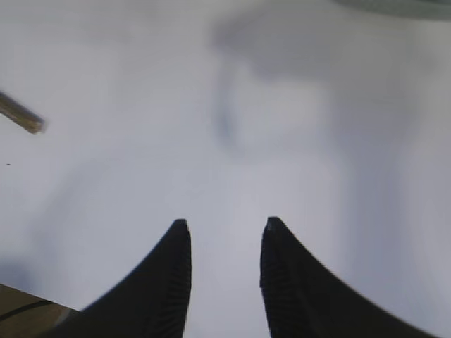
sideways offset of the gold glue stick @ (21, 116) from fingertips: left 7.8 inches
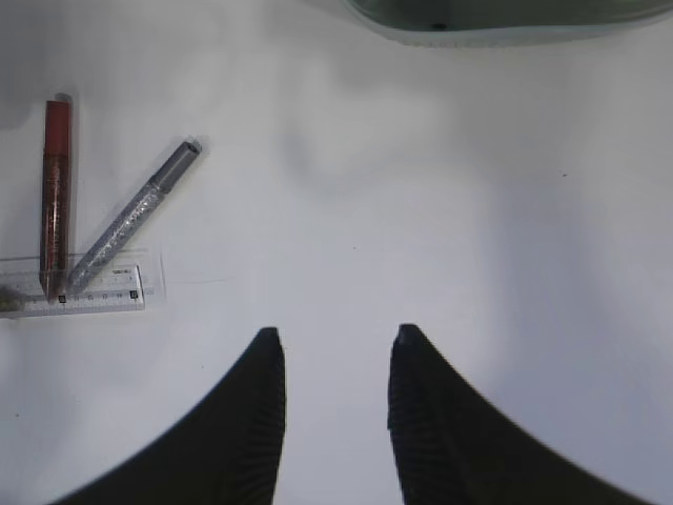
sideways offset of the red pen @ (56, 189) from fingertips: left 6.7 inches
